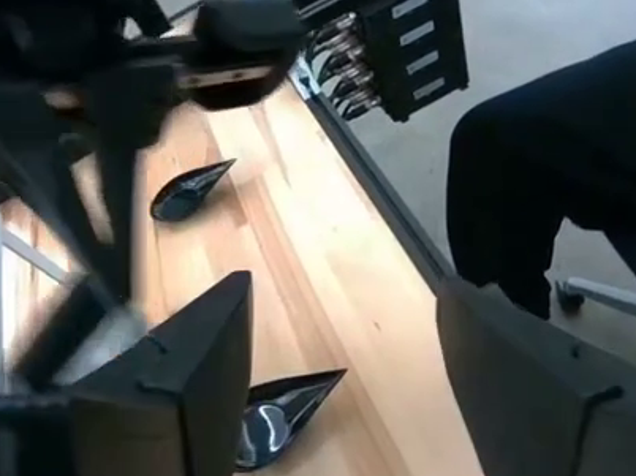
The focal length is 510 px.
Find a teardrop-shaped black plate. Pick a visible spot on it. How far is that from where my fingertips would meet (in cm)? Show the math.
Where the fingertips would meet: pixel (351, 296), depth ~ 11.0 cm
Teardrop-shaped black plate: pixel (181, 196), depth ~ 47.5 cm
Forward = object depth - fingertip depth = 47.5 - 11.0 = 36.5 cm
Right of the fingertips ~ -12.3 cm
Down from the fingertips ~ -2.9 cm
Distance = sqrt(forward**2 + right**2 + down**2) = sqrt(36.5**2 + (-12.3)**2 + (-2.9)**2) = 38.6 cm
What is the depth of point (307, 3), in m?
0.597
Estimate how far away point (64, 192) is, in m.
0.166
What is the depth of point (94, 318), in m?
0.179
